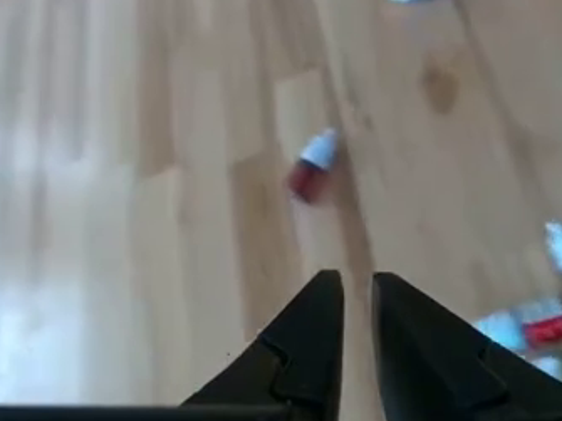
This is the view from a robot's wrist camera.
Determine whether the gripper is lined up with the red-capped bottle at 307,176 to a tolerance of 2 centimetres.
no

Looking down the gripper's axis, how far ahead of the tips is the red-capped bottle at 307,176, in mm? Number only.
216

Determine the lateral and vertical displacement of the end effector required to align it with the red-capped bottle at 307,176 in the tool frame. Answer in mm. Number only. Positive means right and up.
[-15, -39]

